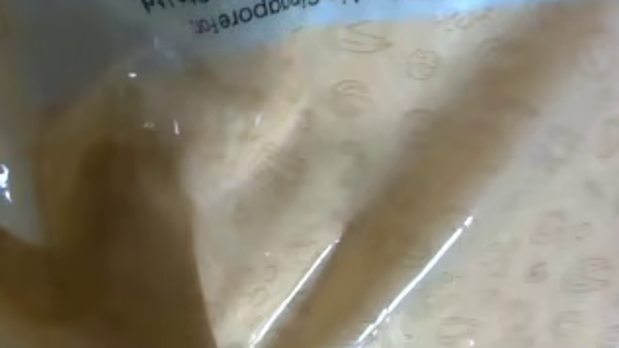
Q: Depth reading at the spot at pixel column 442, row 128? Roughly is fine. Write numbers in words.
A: Eight centimetres.
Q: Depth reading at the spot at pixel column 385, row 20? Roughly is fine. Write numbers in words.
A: Eight centimetres.
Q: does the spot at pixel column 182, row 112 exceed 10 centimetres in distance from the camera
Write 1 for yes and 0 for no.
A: 0
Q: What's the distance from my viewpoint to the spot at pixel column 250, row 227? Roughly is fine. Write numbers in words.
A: Eight centimetres.
